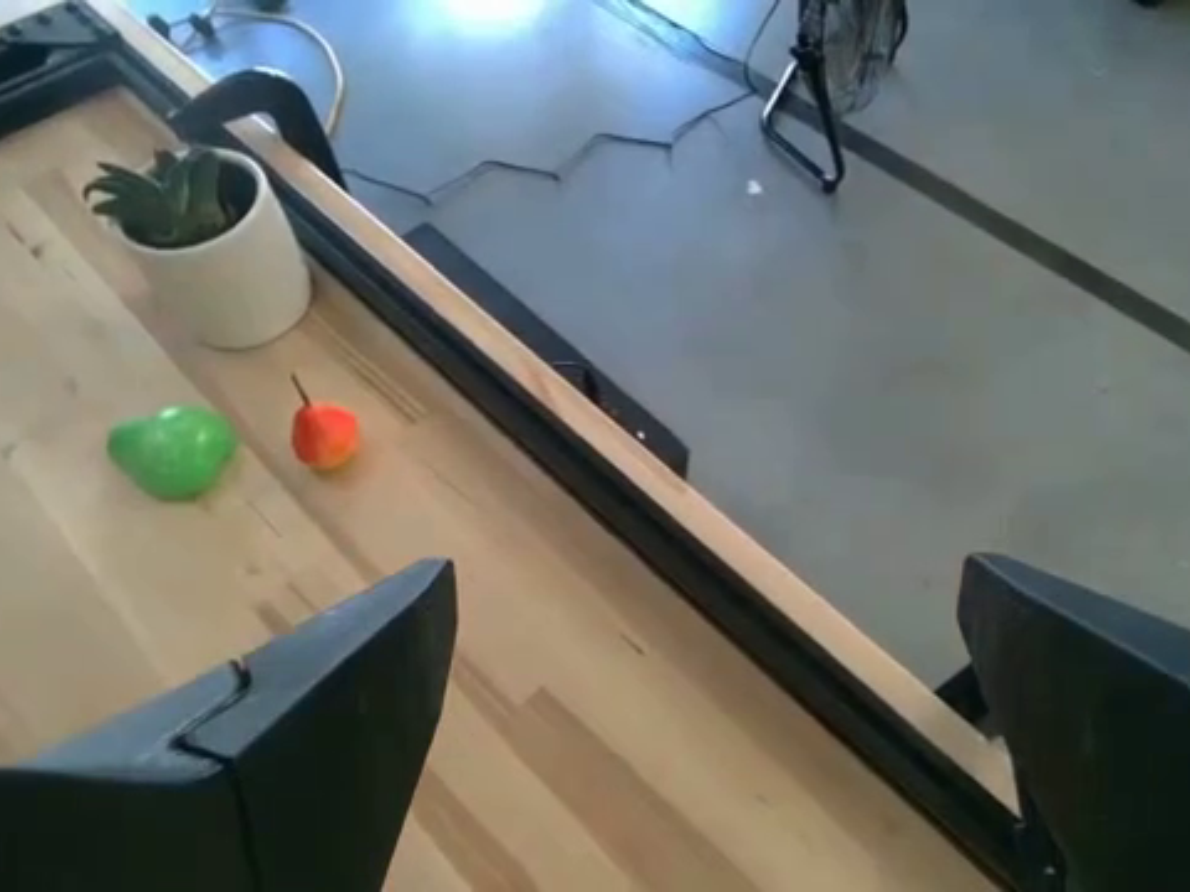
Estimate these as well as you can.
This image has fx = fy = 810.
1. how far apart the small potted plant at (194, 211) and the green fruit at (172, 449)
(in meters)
Close to 0.117 m.
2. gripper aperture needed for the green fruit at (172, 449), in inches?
Around 1.9 in, I'd say.
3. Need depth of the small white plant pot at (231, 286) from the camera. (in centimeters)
The camera is 39.9 cm from the small white plant pot at (231, 286).
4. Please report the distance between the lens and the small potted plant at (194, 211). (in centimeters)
Somewhere near 39.0 cm.
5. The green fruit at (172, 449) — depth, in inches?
14.9 in from the camera.
